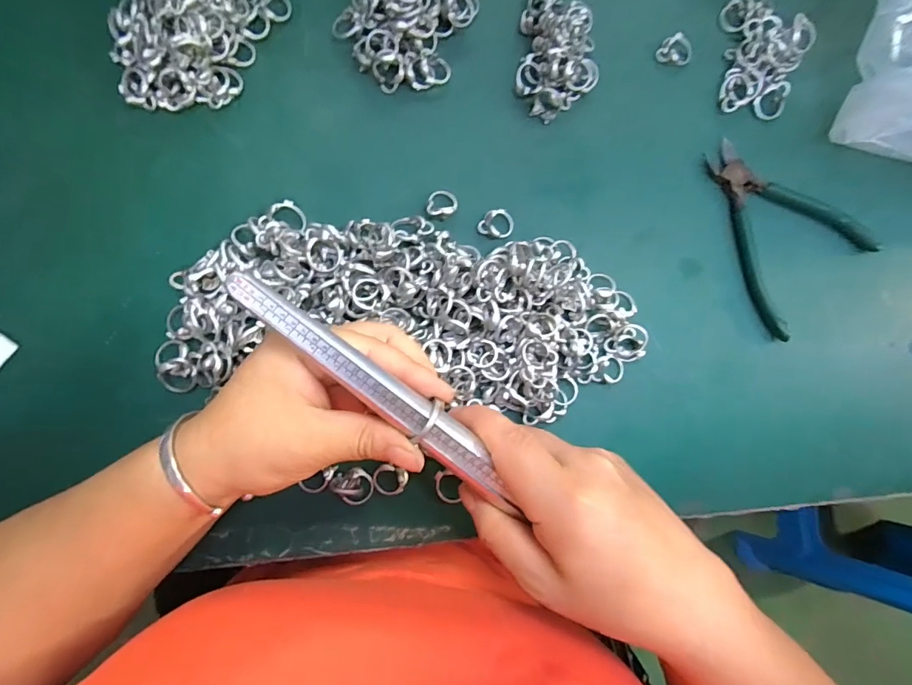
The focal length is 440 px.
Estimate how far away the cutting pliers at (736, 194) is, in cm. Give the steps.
Edges: (724, 139), (785, 341)
Real size across the view ≈ 16.3 cm
Apparent size = sqrt((785 - 724)^2 + (341 - 139)^2) = 211 px
Distance = focal length * real size / apparent size = 440 * 16.3 / 211 = 34.0 cm
